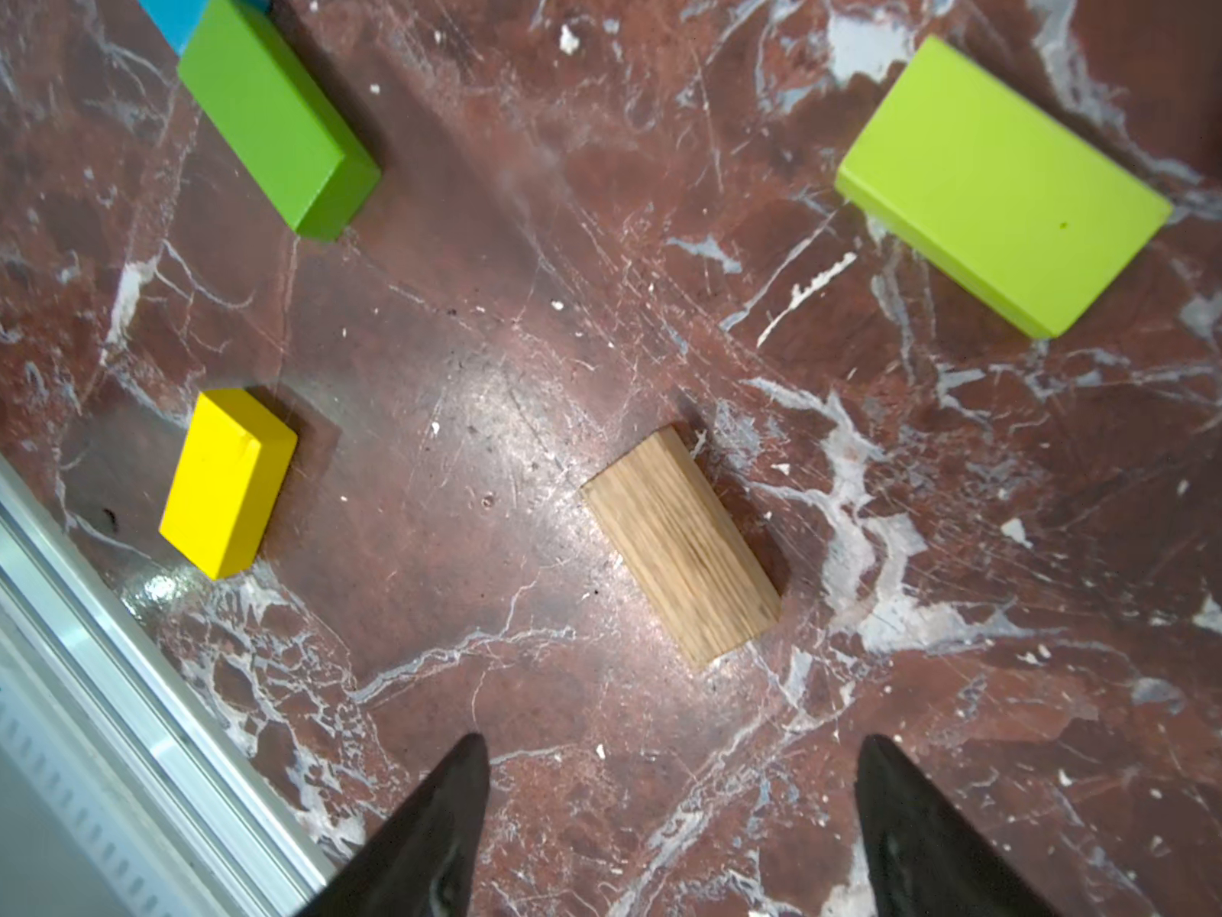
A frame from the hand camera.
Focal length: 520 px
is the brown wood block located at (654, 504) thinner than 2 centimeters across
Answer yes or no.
no
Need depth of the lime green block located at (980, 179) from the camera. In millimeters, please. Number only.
111
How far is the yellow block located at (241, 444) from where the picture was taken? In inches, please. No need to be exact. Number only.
7
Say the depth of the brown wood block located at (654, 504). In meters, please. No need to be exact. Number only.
0.14
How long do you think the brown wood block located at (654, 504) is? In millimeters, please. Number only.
59
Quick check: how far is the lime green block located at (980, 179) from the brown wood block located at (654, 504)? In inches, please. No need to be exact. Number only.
4
